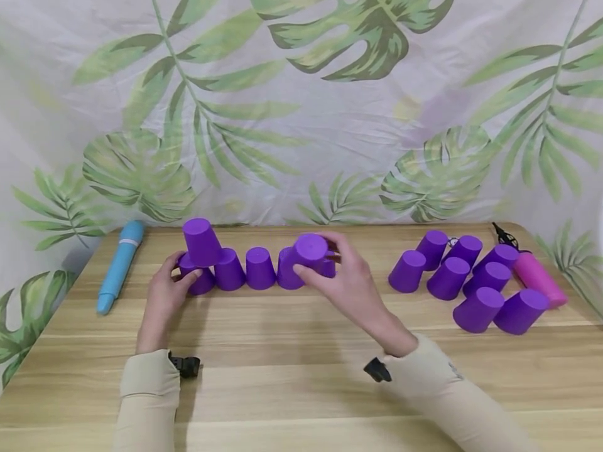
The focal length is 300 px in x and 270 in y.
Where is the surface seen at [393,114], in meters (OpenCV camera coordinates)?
(0.168, -0.227, 0.556)

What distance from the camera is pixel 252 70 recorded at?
49.4 cm

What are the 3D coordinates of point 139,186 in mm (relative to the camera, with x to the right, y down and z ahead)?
(-331, -90, 630)

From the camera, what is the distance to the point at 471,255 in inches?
23.18

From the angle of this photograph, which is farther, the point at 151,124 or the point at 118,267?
the point at 118,267

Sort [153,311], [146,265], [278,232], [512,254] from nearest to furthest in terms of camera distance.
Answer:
[153,311]
[512,254]
[146,265]
[278,232]

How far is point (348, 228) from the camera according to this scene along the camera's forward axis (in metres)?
0.756

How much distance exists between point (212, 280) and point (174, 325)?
0.107 m

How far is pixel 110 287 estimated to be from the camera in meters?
0.578

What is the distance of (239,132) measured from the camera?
57.2 centimetres

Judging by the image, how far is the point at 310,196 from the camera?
0.686 m

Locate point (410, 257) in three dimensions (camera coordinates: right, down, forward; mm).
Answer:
(202, 64, 559)

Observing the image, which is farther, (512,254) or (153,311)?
(512,254)

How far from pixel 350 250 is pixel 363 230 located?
380 mm

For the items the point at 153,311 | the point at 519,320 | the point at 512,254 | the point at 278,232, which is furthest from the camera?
the point at 278,232

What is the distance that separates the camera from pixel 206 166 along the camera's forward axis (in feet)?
1.959

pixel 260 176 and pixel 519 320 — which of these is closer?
pixel 519 320

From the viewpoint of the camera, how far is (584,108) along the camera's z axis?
529 mm

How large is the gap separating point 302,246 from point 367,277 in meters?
0.093

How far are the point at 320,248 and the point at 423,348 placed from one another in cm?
17.6

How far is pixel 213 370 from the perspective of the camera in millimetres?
483

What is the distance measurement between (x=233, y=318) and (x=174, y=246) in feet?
0.813

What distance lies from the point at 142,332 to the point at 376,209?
0.531 m
